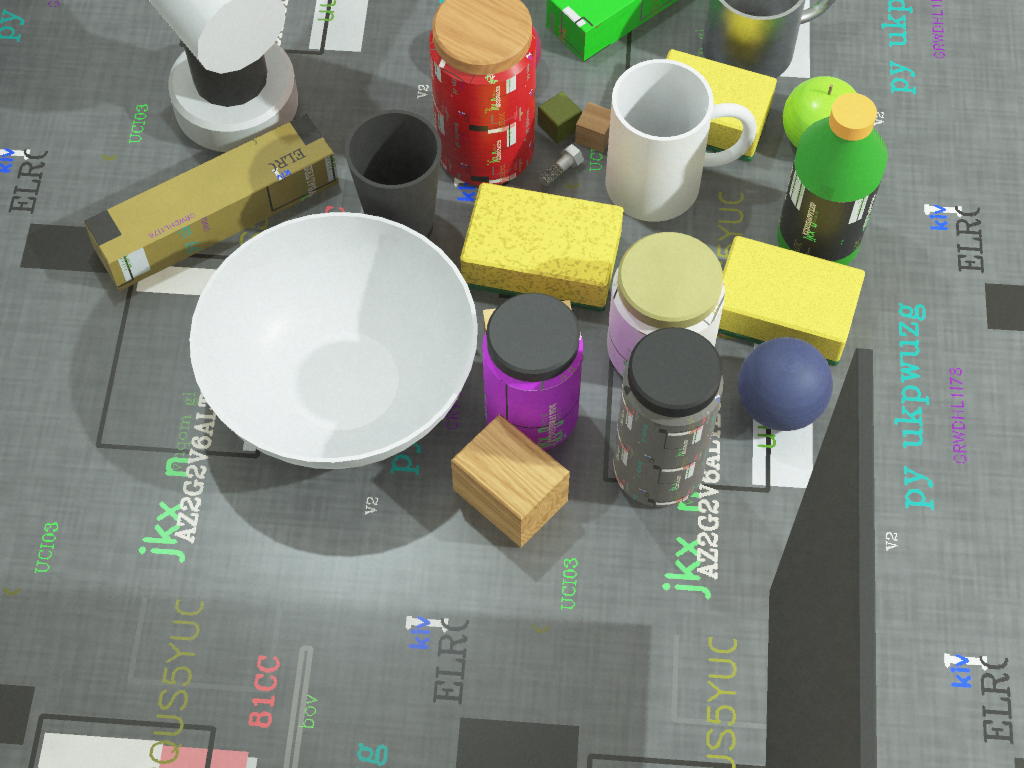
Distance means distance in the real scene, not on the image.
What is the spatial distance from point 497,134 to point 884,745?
50.6 cm

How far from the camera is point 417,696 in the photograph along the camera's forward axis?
1133mm

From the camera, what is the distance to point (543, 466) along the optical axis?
1156 mm

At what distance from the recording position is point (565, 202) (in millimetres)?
1268

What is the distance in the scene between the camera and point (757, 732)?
3.678ft

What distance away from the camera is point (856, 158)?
1178 millimetres

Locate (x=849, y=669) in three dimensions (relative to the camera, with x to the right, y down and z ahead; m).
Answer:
(0.148, 0.125, 0.758)

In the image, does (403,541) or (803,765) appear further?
(403,541)

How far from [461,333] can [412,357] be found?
0.177 feet

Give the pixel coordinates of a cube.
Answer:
[593, 127]

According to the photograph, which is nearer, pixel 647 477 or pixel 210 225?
pixel 647 477

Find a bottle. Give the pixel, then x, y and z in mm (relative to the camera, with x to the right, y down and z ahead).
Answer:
(834, 182), at (221, -138, 1188)

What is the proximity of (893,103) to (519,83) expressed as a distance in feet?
1.065

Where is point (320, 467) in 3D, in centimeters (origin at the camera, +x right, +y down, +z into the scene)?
(-12.7, 5.5, 114.9)

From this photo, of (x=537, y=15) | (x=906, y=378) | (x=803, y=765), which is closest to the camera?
(x=803, y=765)

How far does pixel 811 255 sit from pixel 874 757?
1.991 ft

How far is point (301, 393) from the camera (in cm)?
123.4

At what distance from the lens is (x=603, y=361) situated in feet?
4.102

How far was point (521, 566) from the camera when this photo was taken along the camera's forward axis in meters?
1.176
